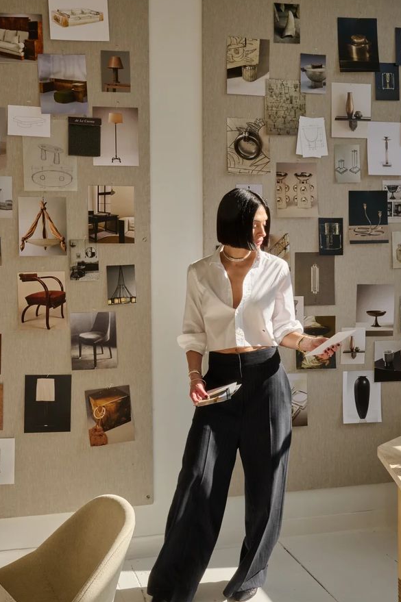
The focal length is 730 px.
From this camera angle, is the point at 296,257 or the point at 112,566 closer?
the point at 112,566

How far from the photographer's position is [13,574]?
200 centimetres

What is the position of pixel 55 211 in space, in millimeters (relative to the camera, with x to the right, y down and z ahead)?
(-634, -394, 3209)

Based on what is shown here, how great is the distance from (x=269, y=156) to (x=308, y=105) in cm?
31

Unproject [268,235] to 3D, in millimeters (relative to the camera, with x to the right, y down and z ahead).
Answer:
(299, -290, 3225)

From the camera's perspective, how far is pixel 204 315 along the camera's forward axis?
295cm

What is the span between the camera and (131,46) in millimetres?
3236

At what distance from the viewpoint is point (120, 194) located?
3271 millimetres

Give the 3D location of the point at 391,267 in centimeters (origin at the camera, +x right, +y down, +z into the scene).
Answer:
(95, -17, 364)

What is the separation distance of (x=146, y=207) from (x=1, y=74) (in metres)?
0.83

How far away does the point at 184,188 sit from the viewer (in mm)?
3361

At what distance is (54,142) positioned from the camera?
3.18 metres

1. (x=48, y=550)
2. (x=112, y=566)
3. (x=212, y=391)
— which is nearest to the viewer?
(x=112, y=566)

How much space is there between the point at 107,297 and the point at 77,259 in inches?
8.5

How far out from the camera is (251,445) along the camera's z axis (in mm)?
2922

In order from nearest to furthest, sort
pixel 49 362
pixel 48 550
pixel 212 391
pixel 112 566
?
pixel 112 566
pixel 48 550
pixel 212 391
pixel 49 362

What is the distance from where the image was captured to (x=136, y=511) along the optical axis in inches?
134

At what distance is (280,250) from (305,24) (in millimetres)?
1061

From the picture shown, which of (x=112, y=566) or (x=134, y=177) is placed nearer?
(x=112, y=566)

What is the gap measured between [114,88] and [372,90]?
1.26 metres

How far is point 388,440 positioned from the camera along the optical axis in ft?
12.2

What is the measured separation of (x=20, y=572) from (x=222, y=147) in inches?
82.0

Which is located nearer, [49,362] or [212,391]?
[212,391]
